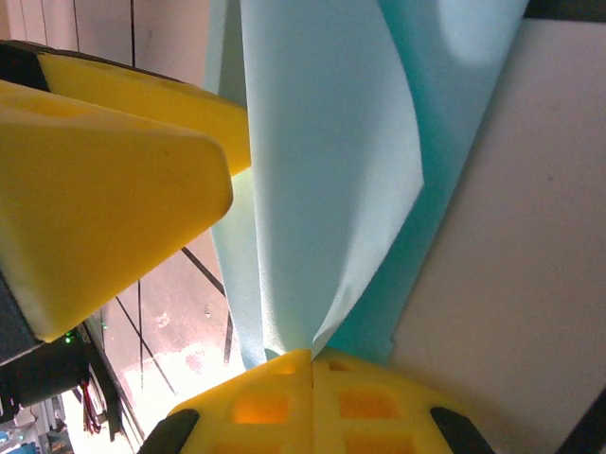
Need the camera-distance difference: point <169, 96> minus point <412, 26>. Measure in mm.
34mm
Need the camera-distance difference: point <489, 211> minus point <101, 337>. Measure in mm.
-288mm
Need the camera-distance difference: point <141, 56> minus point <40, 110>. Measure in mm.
102mm
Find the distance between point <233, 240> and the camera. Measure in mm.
128mm
